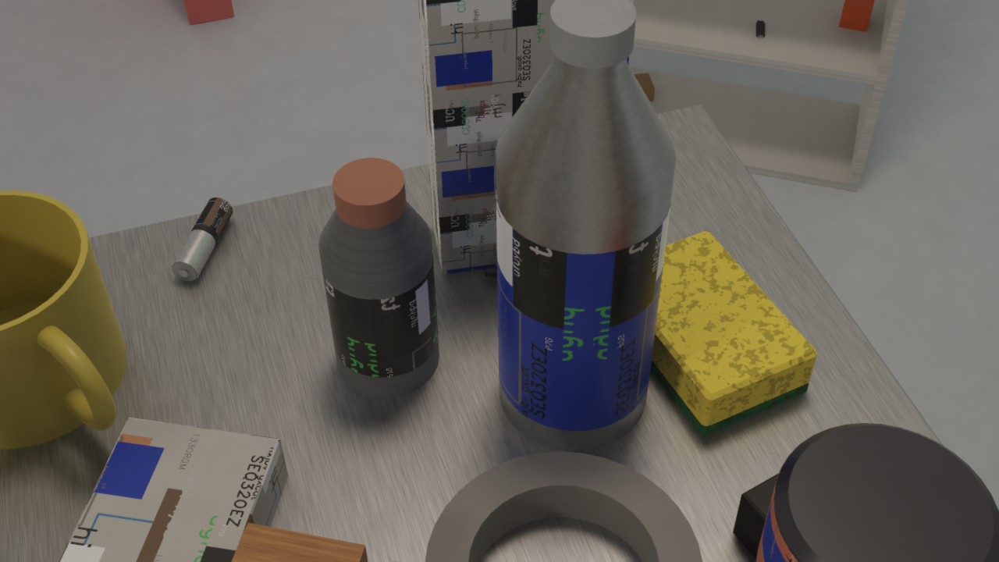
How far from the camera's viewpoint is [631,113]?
448 millimetres

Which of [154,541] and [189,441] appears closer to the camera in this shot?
[154,541]

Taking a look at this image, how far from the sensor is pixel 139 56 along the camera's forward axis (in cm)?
237.4

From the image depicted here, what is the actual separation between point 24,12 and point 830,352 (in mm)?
2261

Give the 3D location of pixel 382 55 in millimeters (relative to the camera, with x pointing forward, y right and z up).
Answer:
(2371, -223, 433)

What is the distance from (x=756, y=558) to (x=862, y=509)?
0.06m

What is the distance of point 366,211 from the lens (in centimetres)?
50.8

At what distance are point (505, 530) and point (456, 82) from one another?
7.76 inches

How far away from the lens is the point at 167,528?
0.50 meters

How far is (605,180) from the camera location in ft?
1.48

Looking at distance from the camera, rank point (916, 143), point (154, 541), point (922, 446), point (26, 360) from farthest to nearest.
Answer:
point (916, 143), point (26, 360), point (154, 541), point (922, 446)

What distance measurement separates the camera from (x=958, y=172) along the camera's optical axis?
2.12 meters

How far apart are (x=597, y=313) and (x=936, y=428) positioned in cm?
139.2

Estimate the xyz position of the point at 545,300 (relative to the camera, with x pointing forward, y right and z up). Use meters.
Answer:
(0.492, 0.018, -0.008)

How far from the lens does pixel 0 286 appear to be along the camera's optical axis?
606mm

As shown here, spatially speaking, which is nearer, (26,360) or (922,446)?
(922,446)

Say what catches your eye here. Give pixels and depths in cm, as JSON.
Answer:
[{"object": "mug", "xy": [54, 326], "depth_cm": 52.7}, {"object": "sponge", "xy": [723, 339], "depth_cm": 56.6}]

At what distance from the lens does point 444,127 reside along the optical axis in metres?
0.57
